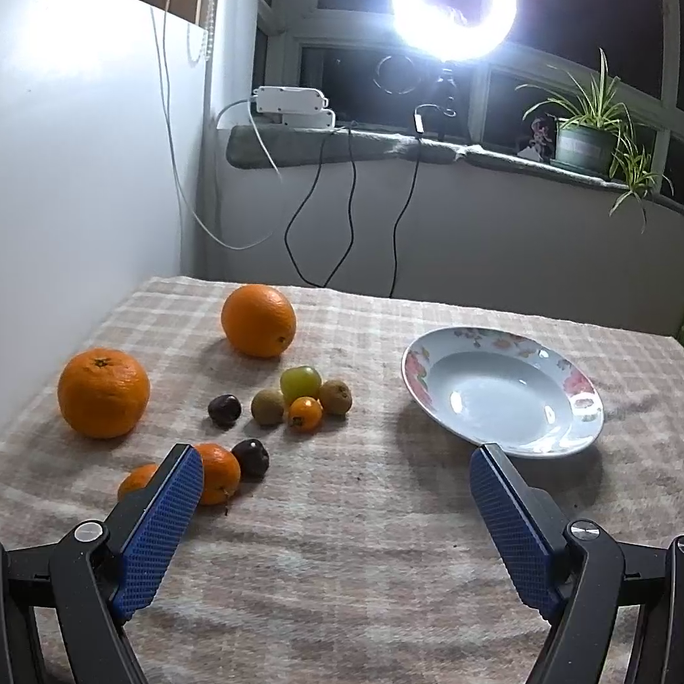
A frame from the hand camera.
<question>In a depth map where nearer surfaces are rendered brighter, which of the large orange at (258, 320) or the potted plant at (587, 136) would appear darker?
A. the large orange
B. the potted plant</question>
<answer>B</answer>
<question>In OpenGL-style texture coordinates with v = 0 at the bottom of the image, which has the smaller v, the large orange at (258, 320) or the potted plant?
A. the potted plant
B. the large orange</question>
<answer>B</answer>
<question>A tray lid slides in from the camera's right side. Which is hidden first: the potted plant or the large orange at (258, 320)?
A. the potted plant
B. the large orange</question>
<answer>A</answer>
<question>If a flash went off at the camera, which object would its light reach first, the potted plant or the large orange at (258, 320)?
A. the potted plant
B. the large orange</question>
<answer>B</answer>
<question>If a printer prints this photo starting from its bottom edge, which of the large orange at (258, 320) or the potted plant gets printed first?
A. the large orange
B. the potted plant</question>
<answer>A</answer>
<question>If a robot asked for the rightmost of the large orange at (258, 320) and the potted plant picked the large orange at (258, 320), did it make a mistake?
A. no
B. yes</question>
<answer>B</answer>
